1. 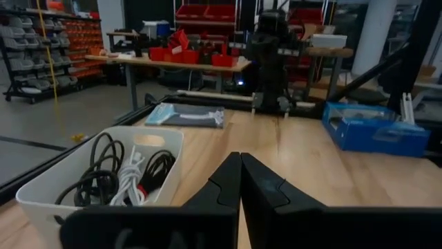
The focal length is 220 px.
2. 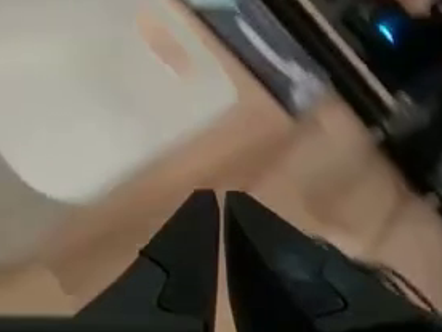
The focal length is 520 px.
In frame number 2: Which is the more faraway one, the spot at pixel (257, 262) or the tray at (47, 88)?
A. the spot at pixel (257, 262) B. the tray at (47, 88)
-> B. the tray at (47, 88)
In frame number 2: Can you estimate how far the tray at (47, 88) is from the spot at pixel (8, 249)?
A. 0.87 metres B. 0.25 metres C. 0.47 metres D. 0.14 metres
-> D. 0.14 metres
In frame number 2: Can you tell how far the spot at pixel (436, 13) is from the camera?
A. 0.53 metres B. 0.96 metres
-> A. 0.53 metres
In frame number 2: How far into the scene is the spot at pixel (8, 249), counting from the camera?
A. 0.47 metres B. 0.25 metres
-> B. 0.25 metres
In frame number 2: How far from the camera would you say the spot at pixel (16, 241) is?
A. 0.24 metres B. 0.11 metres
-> A. 0.24 metres
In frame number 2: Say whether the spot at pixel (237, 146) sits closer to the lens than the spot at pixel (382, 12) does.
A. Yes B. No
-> A. Yes
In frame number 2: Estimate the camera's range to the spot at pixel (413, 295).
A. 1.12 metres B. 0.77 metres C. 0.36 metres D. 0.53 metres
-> D. 0.53 metres
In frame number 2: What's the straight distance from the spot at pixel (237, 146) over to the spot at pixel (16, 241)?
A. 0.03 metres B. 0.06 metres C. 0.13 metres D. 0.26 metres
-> D. 0.26 metres
